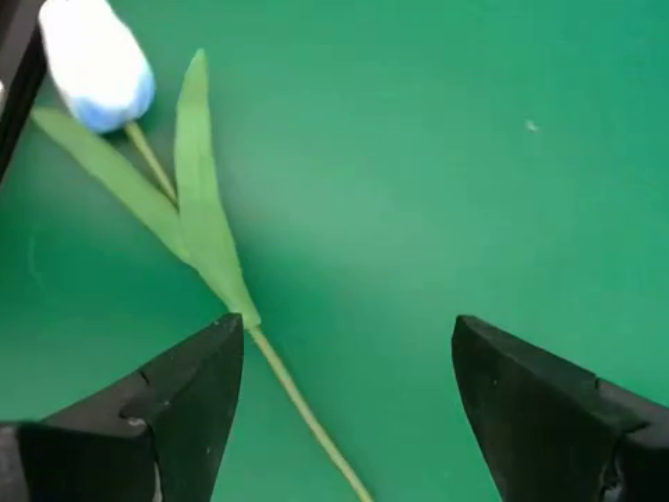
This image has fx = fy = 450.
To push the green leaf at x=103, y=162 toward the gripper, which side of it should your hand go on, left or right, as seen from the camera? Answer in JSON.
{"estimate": "left"}
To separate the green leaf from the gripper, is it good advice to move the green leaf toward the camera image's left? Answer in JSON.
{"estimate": "yes"}
